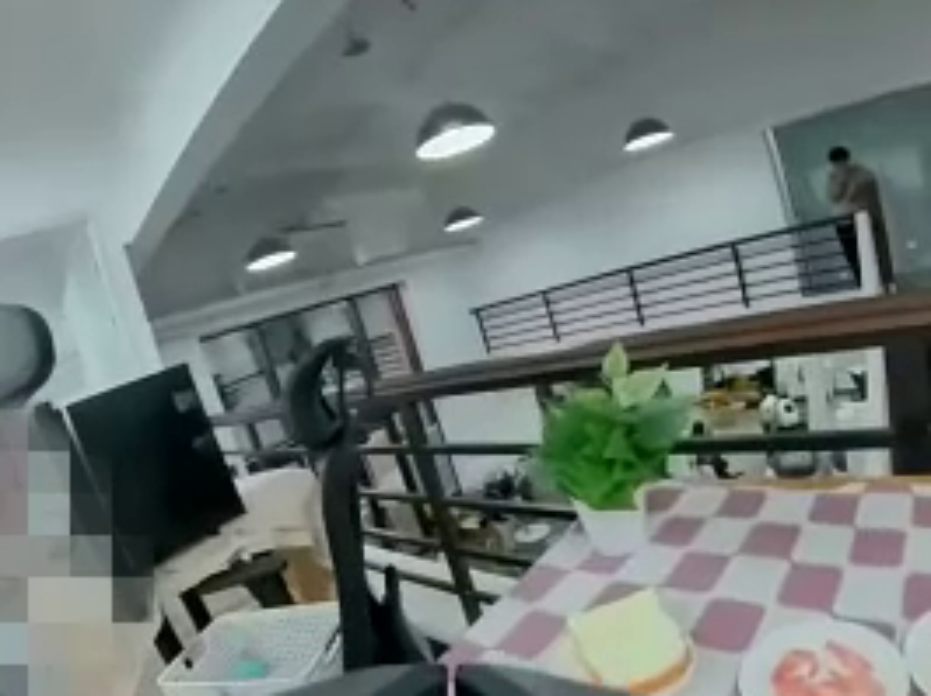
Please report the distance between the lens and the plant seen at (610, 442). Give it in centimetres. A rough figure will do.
60 centimetres

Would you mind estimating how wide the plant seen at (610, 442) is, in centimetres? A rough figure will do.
19 centimetres

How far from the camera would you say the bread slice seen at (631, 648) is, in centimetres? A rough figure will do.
50 centimetres

